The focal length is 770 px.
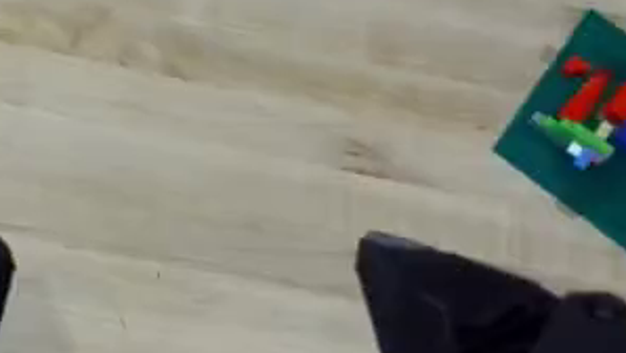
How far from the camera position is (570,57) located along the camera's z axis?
2.132ft

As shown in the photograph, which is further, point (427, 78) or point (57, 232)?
point (427, 78)

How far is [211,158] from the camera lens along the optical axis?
0.538 meters

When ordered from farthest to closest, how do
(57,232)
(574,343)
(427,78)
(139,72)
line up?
(427,78)
(139,72)
(57,232)
(574,343)

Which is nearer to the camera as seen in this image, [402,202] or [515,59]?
[402,202]

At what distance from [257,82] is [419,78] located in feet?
0.413

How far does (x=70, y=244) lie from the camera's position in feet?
1.603

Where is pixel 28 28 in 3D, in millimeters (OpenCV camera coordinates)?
(-204, -108, 532)

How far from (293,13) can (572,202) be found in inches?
9.80

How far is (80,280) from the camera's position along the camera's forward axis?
483mm

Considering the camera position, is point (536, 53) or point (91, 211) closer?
point (91, 211)

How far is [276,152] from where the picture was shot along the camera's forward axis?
0.554 metres

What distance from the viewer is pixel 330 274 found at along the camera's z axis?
1.753ft

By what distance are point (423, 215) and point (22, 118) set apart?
0.292 meters

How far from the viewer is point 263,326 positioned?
0.508m

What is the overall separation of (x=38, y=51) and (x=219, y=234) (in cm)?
18.4

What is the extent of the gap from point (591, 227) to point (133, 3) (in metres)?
0.375

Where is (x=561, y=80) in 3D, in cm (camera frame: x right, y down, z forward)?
(18.8, -7.3, 63.8)

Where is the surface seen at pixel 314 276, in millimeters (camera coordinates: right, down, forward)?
(0, 68, 531)

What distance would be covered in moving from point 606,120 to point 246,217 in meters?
0.279

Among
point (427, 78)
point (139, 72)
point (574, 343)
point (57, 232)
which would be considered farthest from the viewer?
point (427, 78)

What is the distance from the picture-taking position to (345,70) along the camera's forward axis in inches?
23.33

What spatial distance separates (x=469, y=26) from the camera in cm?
63.8
